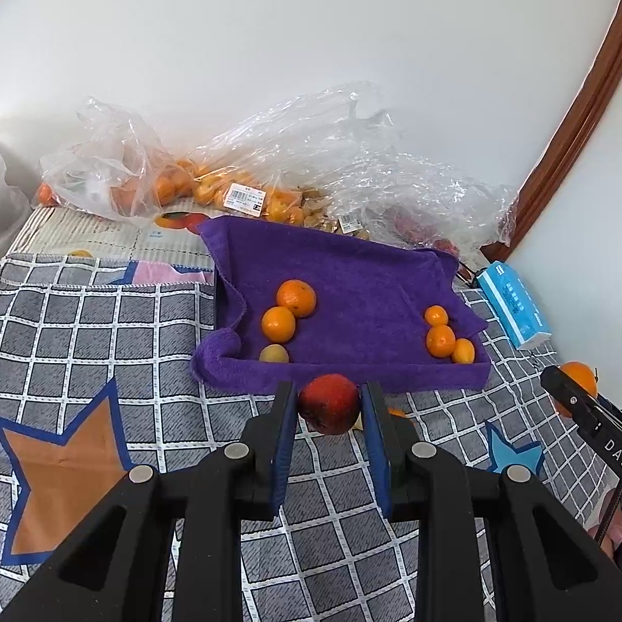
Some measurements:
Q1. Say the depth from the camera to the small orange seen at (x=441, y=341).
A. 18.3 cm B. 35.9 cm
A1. B

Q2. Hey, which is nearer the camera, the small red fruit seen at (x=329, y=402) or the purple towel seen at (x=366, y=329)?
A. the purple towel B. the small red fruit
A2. B

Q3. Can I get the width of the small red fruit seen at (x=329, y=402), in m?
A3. 0.024 m

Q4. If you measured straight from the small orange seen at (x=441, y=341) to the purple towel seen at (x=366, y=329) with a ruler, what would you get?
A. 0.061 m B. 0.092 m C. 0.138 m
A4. B

